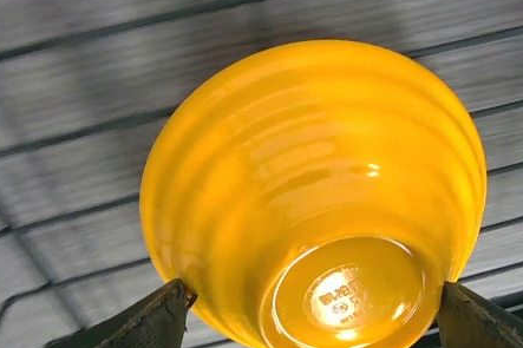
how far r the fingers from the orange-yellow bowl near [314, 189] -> 4.1cm.
